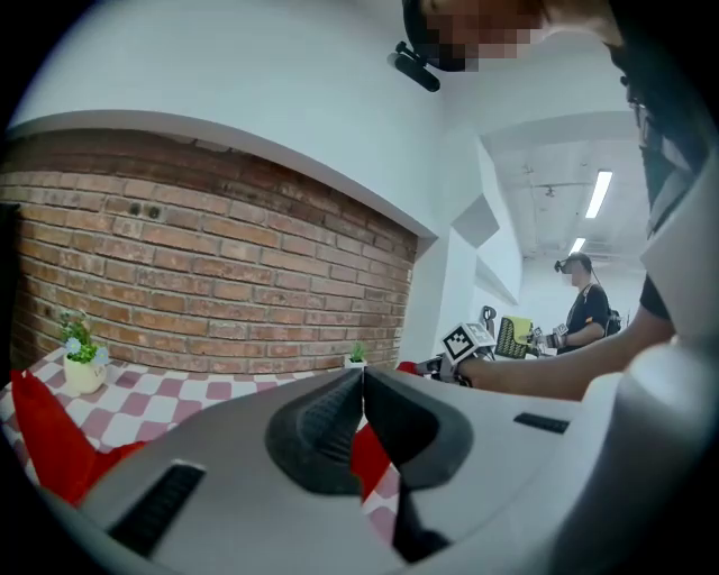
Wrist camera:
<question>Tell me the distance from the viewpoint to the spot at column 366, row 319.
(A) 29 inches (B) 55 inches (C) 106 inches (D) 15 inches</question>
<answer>(A) 29 inches</answer>
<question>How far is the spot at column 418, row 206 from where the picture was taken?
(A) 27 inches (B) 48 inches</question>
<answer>(A) 27 inches</answer>
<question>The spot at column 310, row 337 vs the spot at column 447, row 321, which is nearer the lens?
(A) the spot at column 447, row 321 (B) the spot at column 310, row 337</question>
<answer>(B) the spot at column 310, row 337</answer>
